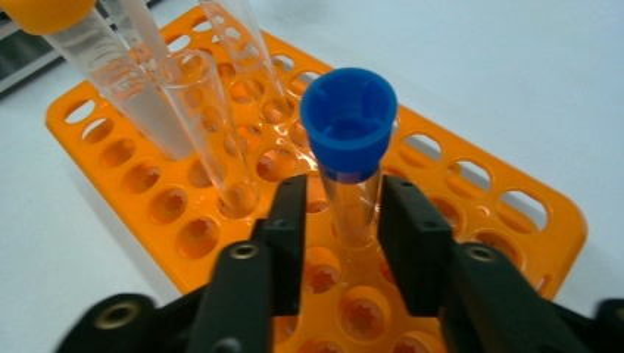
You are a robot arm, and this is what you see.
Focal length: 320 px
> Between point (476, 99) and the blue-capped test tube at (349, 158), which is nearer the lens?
The blue-capped test tube at (349, 158)
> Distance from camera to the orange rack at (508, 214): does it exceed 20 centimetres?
Nope
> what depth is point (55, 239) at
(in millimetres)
192 millimetres
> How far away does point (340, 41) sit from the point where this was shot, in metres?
0.252 metres
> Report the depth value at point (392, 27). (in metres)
0.254 metres
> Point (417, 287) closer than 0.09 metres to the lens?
Yep
